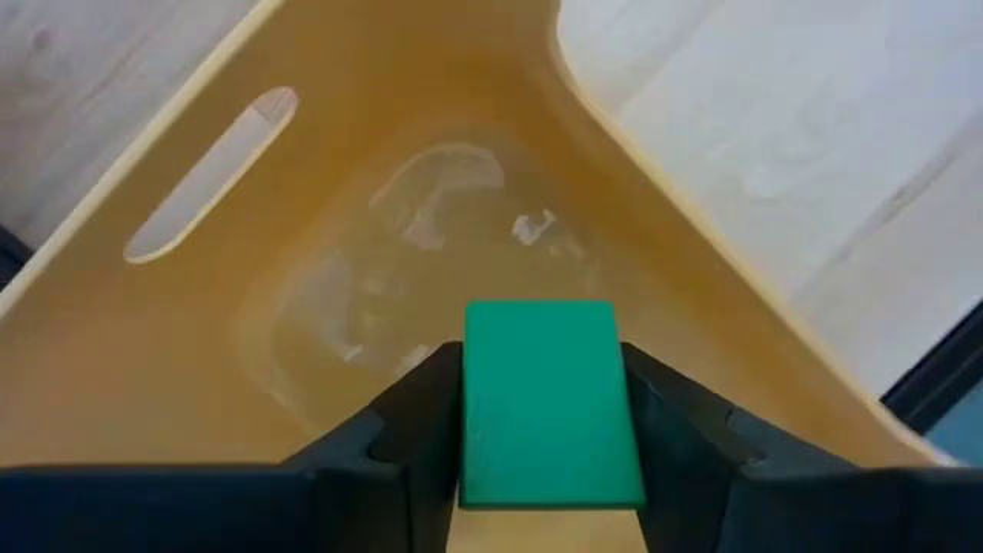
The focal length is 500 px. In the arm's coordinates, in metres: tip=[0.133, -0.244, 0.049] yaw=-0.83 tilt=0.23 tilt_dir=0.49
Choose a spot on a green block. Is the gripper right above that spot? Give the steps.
Green block: pixel (550, 450)
Spot straight below the gripper: (540, 367)
Error right in the image ≈ -0.003 m
Error up in the image ≈ -0.006 m
Image right, in the arm's axes = (cos(yaw), sin(yaw)) = (cos(-0.83), sin(-0.83)) = (0.675, -0.738)
Image up, in the arm's axes = (-sin(yaw), cos(yaw)) = (0.738, 0.675)
Move = error right × image right + error up × image up = -0.003 × (0.675, -0.738) + (-0.006) × (0.738, 0.675) = (-0.006, -0.002) m
Target = tip + move = (0.133, -0.244) + (-0.006, -0.002) = (0.127, -0.246) m
Distance to move = √((-0.006)² + (-0.002)²) = 0.006 m
Lined up (within 0.02 m)? 0.006 < 0.02, so yes
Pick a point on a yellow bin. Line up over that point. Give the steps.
Yellow bin: pixel (449, 186)
Spot straight below the gripper: (540, 367)
Error right in the image ≈ -0.022 m
Error up in the image ≈ 0.043 m
Image right, in the arm's axes = (cos(yaw), sin(yaw)) = (cos(-0.83), sin(-0.83)) = (0.675, -0.738)
Image up, in the arm's axes = (-sin(yaw), cos(yaw)) = (0.738, 0.675)
Move = error right × image right + error up × image up = -0.022 × (0.675, -0.738) + 0.043 × (0.738, 0.675) = (0.017, 0.045) m
Target = tip + move = (0.133, -0.244) + (0.017, 0.045) = (0.150, -0.199) m
Distance to move = √(0.017² + 0.045²) = 0.048 m
Lined up before moving (within 0.02 m)? 0.048 ≥ 0.02, so no
